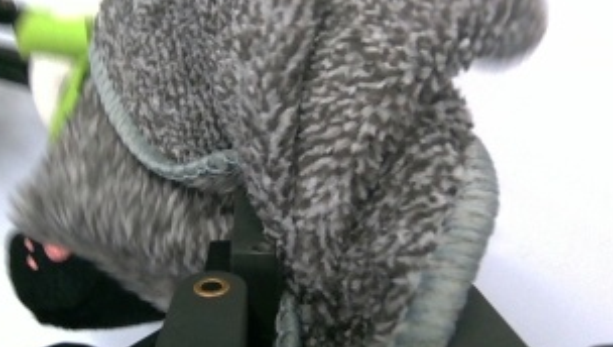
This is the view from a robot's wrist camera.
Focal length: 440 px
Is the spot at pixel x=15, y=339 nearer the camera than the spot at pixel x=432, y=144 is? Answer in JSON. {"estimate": false}
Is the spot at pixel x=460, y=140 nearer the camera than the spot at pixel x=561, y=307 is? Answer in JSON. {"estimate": true}
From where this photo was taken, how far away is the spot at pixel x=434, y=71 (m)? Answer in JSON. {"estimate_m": 0.07}
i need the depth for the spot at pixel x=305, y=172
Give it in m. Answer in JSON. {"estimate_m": 0.08}
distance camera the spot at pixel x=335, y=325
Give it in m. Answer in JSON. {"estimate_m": 0.08}
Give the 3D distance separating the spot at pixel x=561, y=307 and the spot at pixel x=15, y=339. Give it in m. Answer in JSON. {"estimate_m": 0.30}
